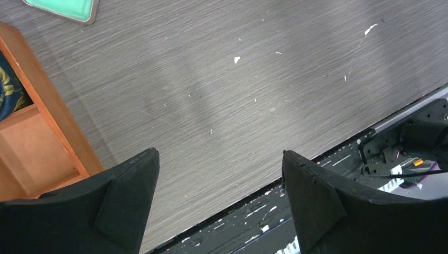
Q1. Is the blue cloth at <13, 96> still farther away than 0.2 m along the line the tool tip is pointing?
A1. No.

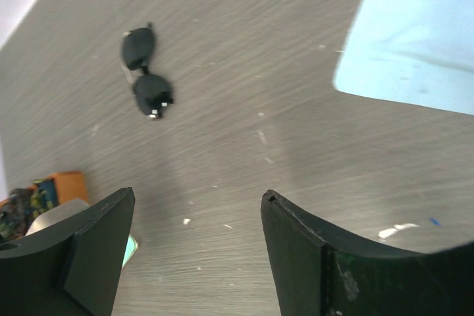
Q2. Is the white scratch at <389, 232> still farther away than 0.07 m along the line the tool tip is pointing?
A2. No.

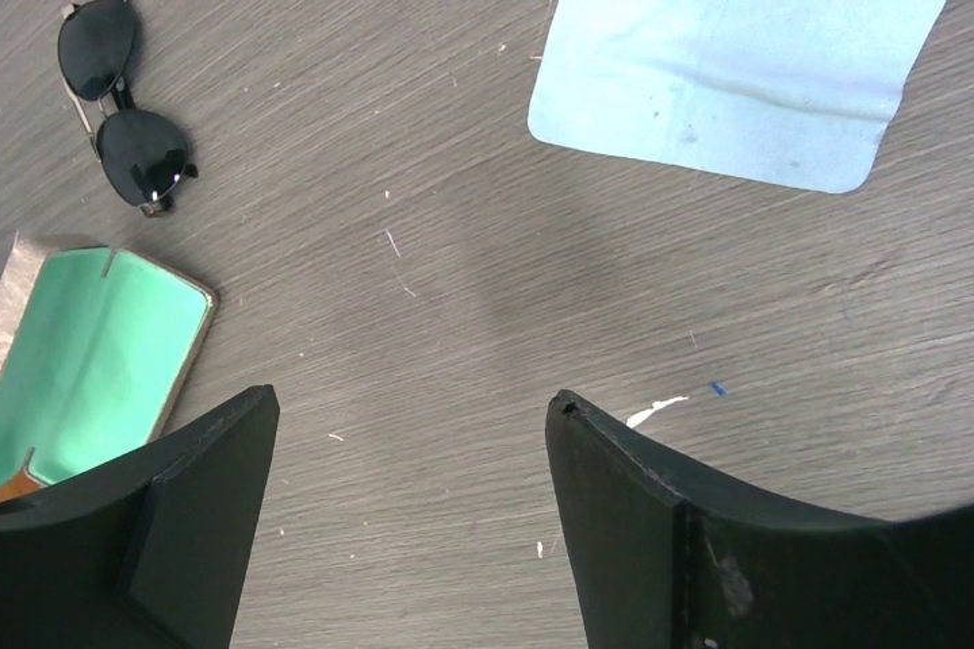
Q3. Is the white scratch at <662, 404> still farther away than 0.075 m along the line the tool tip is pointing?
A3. No.

